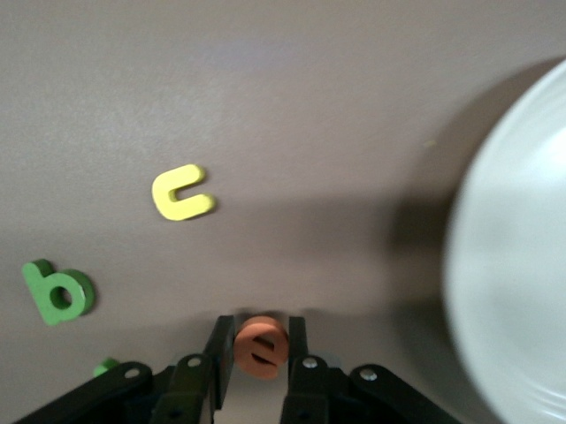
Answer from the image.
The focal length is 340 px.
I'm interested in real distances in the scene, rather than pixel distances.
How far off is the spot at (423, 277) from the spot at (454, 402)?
69 millimeters
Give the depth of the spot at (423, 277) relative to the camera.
168 millimeters
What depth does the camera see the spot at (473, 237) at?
154 millimeters
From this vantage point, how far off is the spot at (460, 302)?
149 millimeters
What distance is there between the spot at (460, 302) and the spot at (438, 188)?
53 millimeters
